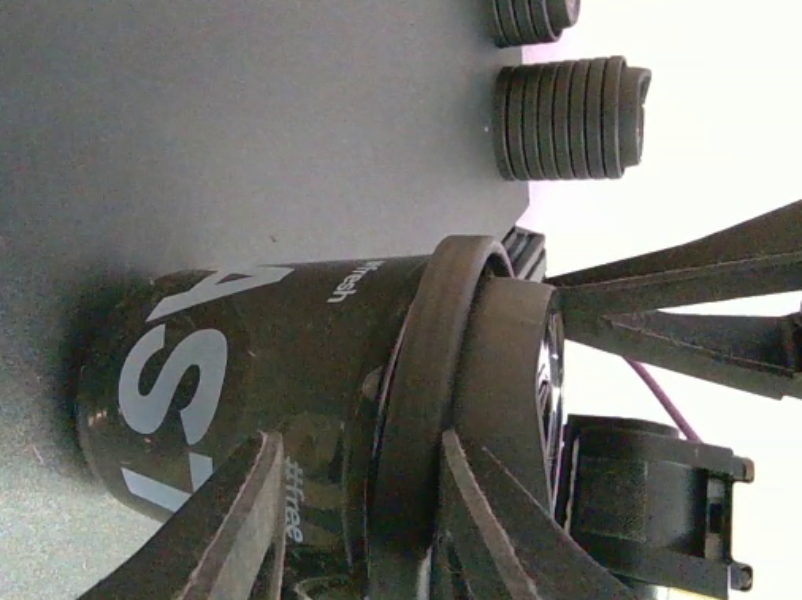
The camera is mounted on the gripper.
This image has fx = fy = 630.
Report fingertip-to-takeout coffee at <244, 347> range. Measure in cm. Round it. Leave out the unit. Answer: 4
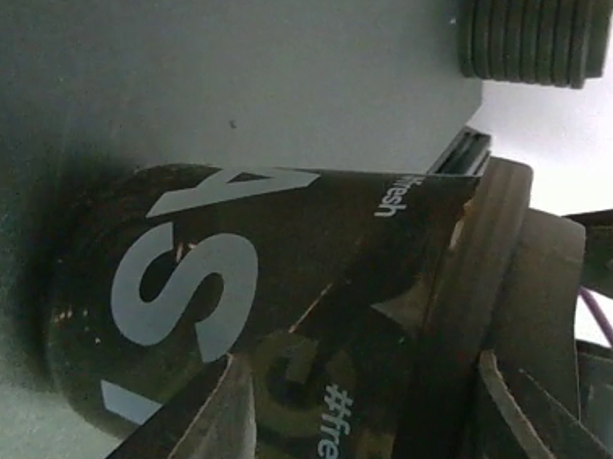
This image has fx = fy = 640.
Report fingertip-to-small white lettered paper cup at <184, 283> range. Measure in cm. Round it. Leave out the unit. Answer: 4
